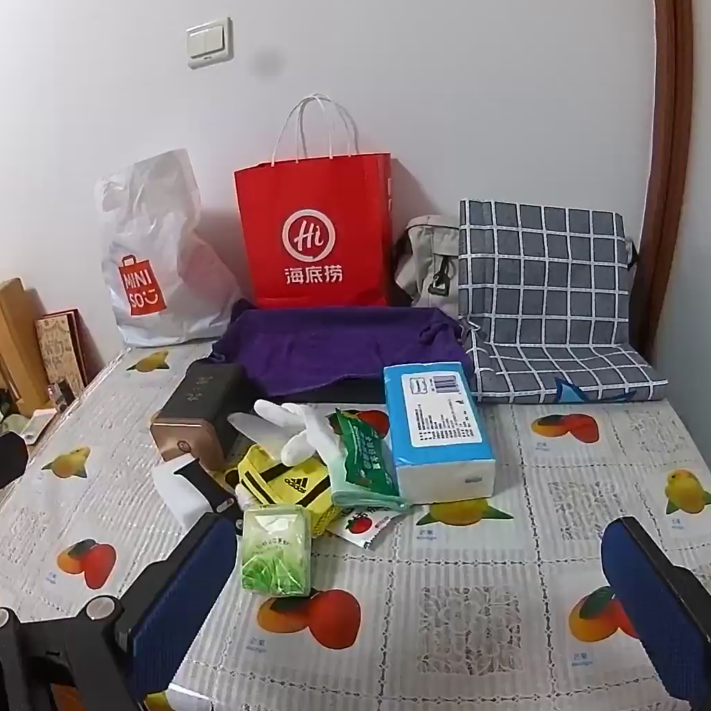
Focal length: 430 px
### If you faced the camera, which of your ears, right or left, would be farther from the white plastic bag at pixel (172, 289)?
left

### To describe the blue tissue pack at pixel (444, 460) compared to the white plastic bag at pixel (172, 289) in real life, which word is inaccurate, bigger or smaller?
bigger

